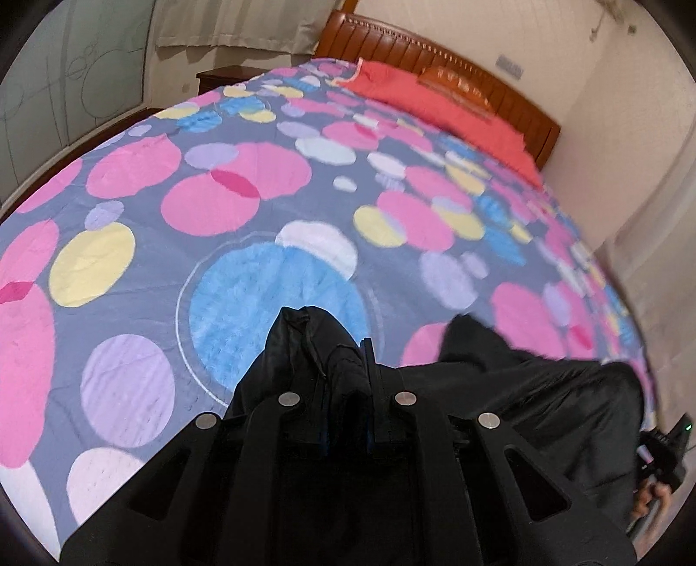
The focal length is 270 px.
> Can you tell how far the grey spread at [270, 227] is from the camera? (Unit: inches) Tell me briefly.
Roughly 10.3 in.
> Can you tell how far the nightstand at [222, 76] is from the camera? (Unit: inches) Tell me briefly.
Roughly 36.9 in.
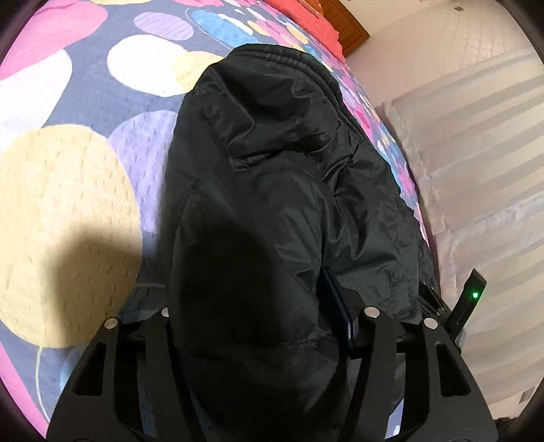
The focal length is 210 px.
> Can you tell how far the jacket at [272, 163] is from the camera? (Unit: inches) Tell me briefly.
Roughly 5.0 in.
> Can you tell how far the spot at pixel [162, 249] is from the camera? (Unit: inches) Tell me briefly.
Roughly 3.5 in.
